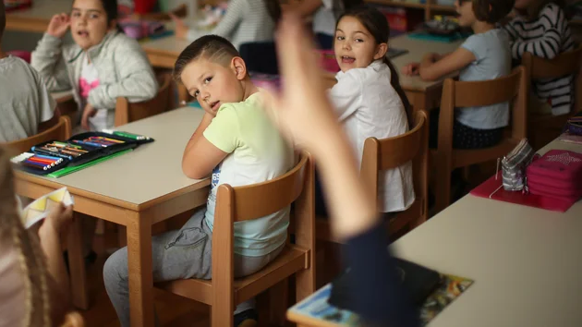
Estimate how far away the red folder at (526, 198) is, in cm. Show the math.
Edges: (480, 183), (574, 202)
Physical size ≈ 24.4 cm
Apparent size = √((574 - 480)² + (202 - 183)²) = 96 px
Focal length ≈ 860 px
Depth = focal length × physical size / apparent size = 860 × 24.4 / 96 = 218.6 cm
